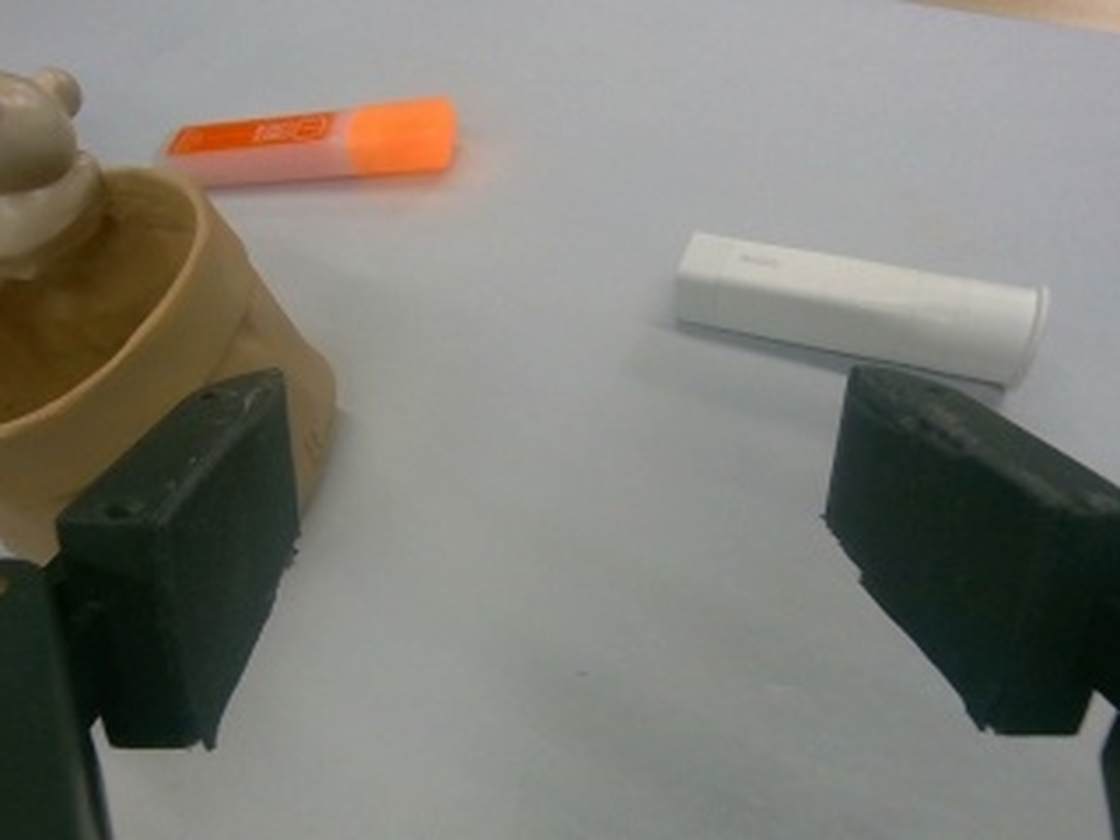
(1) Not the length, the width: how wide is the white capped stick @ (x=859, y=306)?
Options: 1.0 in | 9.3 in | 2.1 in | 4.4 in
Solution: 1.0 in
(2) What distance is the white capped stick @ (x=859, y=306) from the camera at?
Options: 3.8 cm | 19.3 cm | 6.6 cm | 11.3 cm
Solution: 19.3 cm
